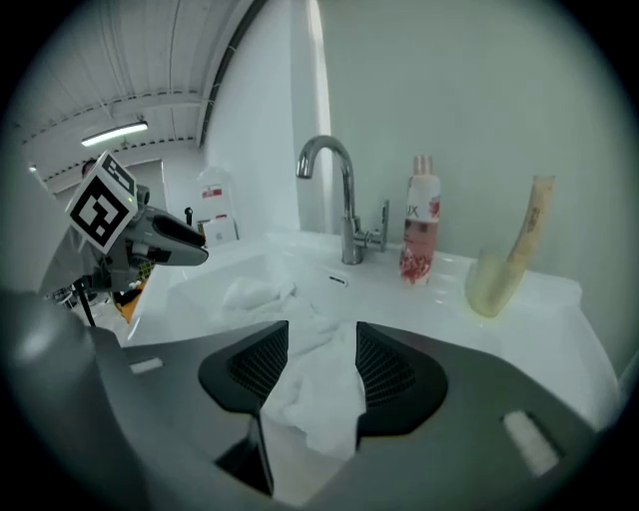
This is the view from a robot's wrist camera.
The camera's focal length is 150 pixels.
point <287, 255>/point <452, 199> farther from lens: Point <287, 255>.
camera range to point <213, 209>: 1.179 metres.
Distance (point <340, 255>, point <371, 195>): 0.252 metres.
real distance point <287, 255> to point <213, 209>: 1.178 metres.
point <400, 140> → point <182, 256> length: 0.574 metres.
sensor-to-point <371, 195> distance: 0.483 metres.
camera depth of point <182, 256>: 0.157 metres.
sensor-to-point <340, 255> distance: 0.390 metres.
